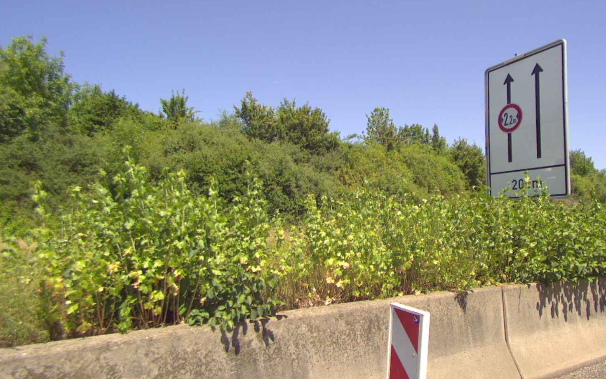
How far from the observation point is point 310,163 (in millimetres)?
30980

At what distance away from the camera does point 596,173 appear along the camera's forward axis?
60.3 meters

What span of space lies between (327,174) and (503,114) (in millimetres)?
24726

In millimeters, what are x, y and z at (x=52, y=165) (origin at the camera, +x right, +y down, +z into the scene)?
(-13380, -1215, 22507)

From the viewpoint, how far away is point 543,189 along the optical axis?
212 inches

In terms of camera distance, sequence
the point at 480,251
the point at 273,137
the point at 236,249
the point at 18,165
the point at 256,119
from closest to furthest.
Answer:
the point at 236,249, the point at 480,251, the point at 18,165, the point at 273,137, the point at 256,119

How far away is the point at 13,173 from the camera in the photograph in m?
21.3

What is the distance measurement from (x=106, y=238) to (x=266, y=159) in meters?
25.5

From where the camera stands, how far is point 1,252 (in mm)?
2552

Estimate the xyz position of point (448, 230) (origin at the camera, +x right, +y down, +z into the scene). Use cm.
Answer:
(141, 38, 385)

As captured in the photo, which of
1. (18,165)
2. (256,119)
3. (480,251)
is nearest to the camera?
(480,251)

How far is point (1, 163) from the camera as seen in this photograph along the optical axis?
69.8ft

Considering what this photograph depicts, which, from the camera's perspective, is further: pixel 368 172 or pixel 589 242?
pixel 368 172

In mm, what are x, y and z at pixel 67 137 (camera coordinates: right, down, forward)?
(-13993, -2942, 25103)

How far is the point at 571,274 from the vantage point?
415cm

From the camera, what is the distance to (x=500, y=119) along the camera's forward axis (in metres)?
6.05

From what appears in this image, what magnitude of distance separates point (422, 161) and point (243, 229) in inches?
1335

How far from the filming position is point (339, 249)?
3.07 meters

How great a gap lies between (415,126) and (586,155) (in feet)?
86.8

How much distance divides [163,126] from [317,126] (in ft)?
41.4

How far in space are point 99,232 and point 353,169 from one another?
2994 cm

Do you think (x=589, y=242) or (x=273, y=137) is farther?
(x=273, y=137)

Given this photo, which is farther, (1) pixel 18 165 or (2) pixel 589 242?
(1) pixel 18 165
